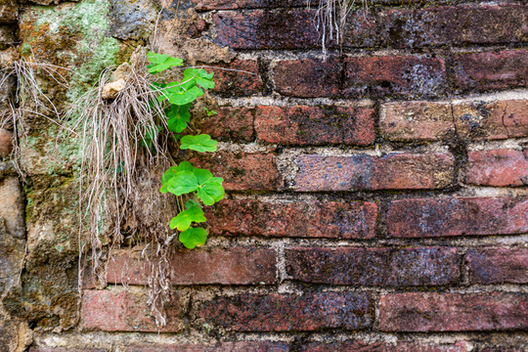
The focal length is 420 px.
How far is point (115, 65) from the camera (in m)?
0.544
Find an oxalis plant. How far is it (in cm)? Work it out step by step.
Location: (186, 173)
Endpoints: (174, 58), (198, 245)
Size in pixels = sqrt((198 - 174)^2 + (245 - 58)^2) = 189 px
Physical size: about 22.2 cm
Distance = focal length * physical size / size in pixels = 420 * 22.2 / 189 = 49.3 cm
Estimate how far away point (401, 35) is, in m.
0.530
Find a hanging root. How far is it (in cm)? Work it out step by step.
Location: (124, 174)
Endpoints: (116, 70), (157, 323)
Size in pixels = sqrt((157 - 116)^2 + (323 - 70)^2) = 256 px
Physical size: about 31.5 cm
Distance = focal length * physical size / size in pixels = 420 * 31.5 / 256 = 51.7 cm
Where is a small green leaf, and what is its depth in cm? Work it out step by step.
Location: (188, 217)
Endpoints: (170, 227), (202, 210)
Size in pixels = sqrt((202 - 170)^2 + (227 - 210)^2) = 36 px
Physical size: about 4.3 cm
Distance = focal length * physical size / size in pixels = 420 * 4.3 / 36 = 50.2 cm
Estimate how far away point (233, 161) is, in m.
0.536
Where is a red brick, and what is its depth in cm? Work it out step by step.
Location: (287, 312)
Endpoints: (194, 312), (370, 310)
Size in pixels = sqrt((370 - 194)^2 + (312 - 310)^2) = 176 px
Physical size: about 22.1 cm
Distance = focal length * physical size / size in pixels = 420 * 22.1 / 176 = 52.7 cm
